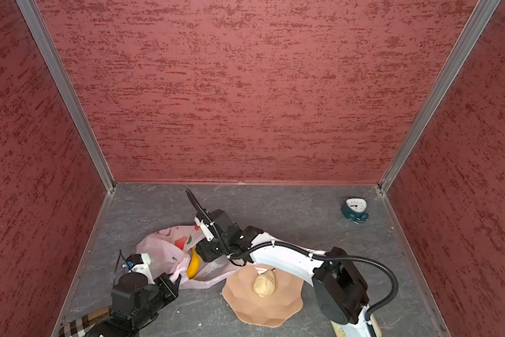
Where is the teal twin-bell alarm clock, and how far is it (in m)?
(350, 206), 1.105 m
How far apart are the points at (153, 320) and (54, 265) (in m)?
0.454
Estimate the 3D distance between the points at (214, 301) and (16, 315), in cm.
52.4
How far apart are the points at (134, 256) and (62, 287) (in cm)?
43.3
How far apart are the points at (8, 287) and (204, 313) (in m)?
0.515
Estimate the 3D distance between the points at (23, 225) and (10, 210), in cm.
6.3
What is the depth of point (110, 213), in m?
1.148
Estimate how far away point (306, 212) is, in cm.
115.2
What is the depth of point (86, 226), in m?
1.098
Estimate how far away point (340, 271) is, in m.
0.604
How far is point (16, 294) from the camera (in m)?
0.742
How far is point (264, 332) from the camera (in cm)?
85.4
